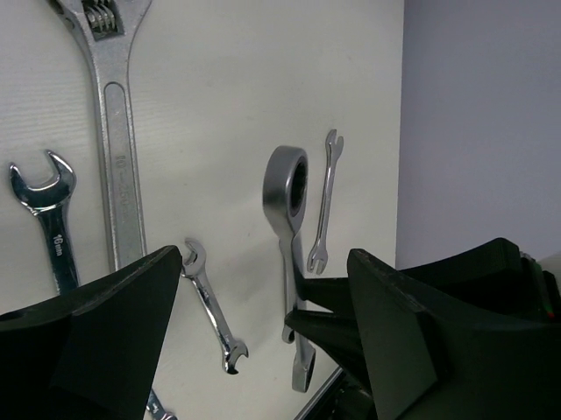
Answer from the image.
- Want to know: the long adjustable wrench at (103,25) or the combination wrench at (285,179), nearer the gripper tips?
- the combination wrench
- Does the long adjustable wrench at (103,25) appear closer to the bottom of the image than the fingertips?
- no
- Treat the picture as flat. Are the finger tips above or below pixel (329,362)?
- above
